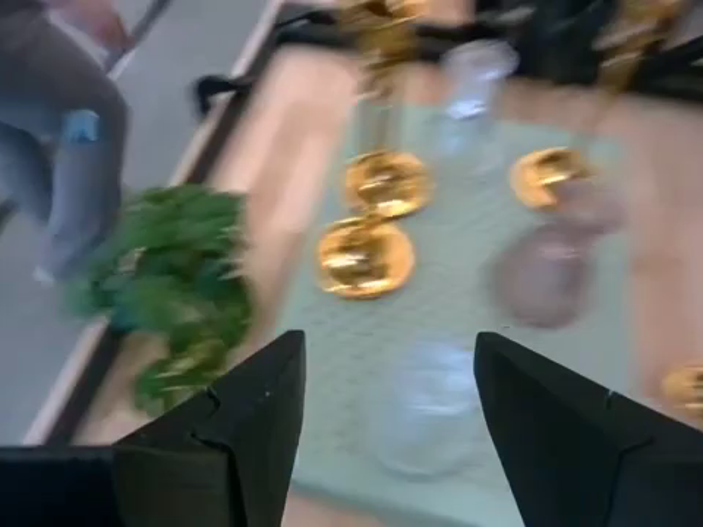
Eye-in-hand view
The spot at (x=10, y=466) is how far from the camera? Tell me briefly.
About 0.035 meters from the camera.
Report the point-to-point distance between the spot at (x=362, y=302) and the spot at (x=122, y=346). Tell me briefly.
roughly 0.254 meters
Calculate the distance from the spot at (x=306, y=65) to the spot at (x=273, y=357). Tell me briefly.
About 0.694 meters apart.
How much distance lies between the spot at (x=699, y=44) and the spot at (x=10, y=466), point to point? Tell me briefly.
About 0.787 meters.
